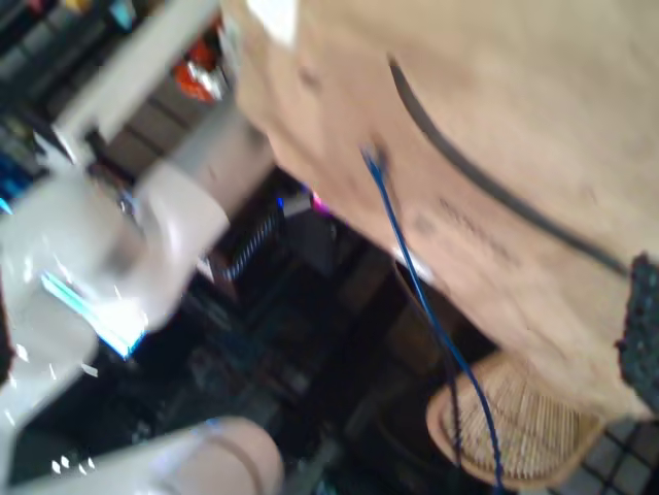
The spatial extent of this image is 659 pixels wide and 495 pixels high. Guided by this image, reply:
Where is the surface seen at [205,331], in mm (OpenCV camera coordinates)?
(-571, 374, 2943)

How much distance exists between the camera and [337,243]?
1.97 meters

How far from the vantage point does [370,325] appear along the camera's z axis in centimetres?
267.4

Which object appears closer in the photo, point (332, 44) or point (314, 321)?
point (332, 44)

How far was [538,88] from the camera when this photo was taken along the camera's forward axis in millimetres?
361

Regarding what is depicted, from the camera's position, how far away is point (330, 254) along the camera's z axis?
2.04m

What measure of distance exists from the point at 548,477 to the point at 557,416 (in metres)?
0.22

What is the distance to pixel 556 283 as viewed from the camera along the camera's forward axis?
1.759 ft

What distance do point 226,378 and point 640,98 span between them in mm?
2846

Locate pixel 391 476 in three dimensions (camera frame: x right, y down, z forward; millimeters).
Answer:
(306, 1062, 2978)

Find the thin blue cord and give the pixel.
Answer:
[413, 268]

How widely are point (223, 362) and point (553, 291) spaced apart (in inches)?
101.87

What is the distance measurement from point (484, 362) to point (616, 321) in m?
1.66

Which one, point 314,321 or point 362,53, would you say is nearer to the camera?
point 362,53

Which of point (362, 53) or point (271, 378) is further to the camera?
point (271, 378)

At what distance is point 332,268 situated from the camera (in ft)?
7.04

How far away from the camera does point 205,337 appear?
2.95m

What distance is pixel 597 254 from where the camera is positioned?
46.3cm
